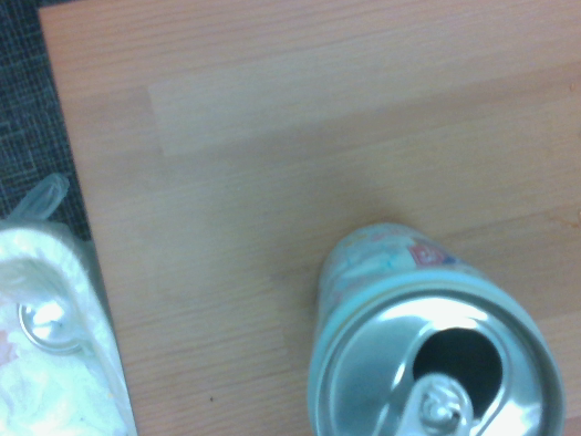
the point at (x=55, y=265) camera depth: 31.4 centimetres.
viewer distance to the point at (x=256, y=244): 24.9 centimetres.
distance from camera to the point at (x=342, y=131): 24.4 centimetres.
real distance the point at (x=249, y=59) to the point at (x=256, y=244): 6.8 centimetres.
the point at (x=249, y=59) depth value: 24.2 centimetres.
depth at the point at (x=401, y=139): 24.4 centimetres.
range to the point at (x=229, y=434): 25.7 centimetres.
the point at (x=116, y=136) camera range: 24.6 centimetres.
